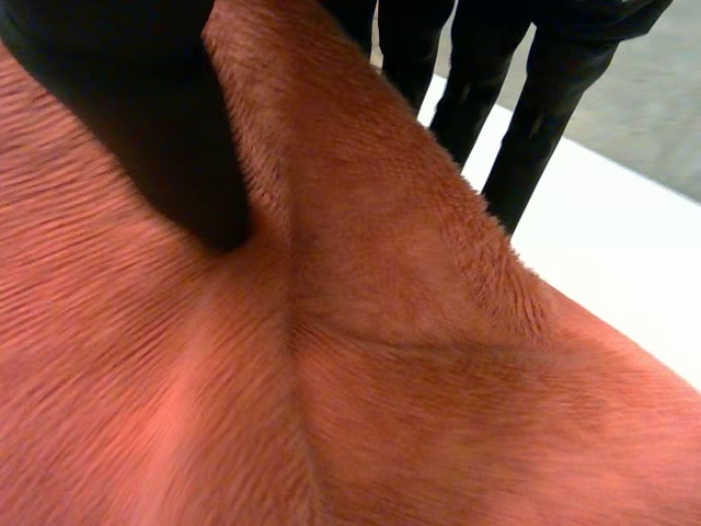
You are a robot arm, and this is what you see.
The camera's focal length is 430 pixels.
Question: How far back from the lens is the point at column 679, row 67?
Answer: Around 449 millimetres.

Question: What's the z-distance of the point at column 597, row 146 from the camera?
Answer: The camera is 526 millimetres from the point at column 597, row 146.

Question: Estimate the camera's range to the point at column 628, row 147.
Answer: Its depth is about 500 millimetres.

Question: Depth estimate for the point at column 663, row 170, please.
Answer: I'd say 475 millimetres.

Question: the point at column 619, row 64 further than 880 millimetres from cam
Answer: Nope

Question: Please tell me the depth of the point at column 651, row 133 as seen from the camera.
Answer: Looks like 478 millimetres.

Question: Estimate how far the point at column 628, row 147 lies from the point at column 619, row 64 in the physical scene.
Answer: 96 millimetres

